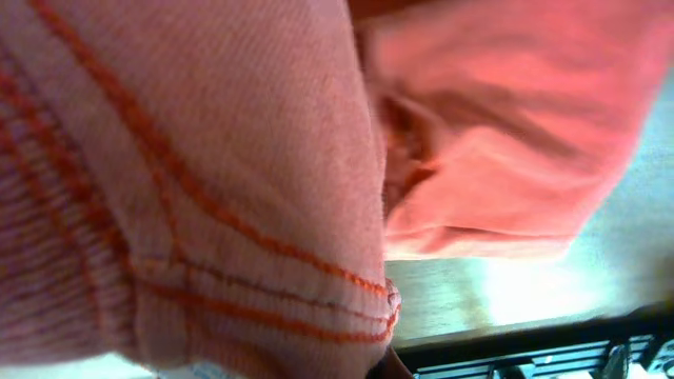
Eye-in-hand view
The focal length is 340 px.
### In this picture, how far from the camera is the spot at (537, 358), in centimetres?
37.2 cm

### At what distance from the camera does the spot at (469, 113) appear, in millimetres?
201 mm

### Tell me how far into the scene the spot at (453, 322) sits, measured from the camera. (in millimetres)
357 mm

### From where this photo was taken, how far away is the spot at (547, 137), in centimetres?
20.6 cm

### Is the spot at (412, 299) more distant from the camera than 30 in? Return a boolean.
false

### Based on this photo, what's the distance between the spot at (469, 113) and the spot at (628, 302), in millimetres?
327 mm

